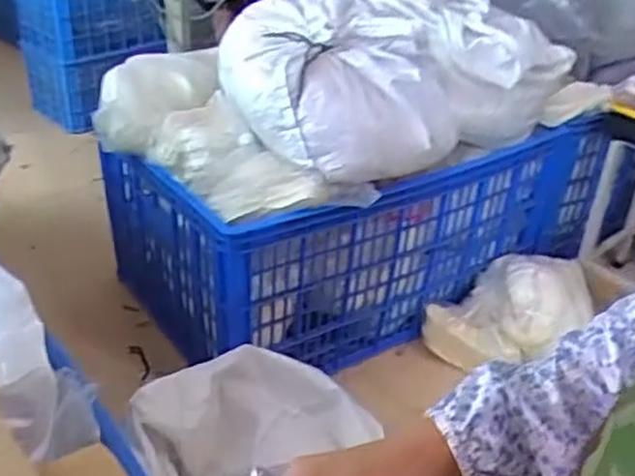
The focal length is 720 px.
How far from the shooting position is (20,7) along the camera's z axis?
2.43 m

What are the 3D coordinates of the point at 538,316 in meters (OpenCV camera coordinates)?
(0.528, 0.189, 1.748)

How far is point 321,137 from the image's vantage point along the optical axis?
1.38 metres

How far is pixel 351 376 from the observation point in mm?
1733

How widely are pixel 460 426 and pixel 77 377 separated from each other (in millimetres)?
686

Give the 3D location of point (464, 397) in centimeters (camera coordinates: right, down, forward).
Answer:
(8.4, 9.1, 41.6)

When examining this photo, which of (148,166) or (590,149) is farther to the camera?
(590,149)

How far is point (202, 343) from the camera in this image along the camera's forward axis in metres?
1.64

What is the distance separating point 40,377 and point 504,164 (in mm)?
1277

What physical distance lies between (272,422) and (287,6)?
0.85 metres

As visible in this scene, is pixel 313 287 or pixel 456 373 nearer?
pixel 313 287

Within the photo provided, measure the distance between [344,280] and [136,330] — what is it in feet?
1.91

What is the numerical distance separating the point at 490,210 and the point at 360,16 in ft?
1.88

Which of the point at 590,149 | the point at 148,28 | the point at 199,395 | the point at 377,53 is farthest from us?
the point at 148,28

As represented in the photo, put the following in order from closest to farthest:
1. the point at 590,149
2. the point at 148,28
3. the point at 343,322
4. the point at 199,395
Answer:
the point at 199,395 → the point at 343,322 → the point at 590,149 → the point at 148,28

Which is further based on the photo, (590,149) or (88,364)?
(590,149)

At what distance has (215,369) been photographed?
1335mm

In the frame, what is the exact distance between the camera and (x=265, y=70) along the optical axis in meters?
1.41

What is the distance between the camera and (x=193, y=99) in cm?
177.8

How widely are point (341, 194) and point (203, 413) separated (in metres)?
0.51

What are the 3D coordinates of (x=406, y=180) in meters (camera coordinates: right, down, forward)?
(0.188, -0.123, 1.543)

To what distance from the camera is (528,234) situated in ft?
6.43

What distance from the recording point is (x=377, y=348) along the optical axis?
180.2cm
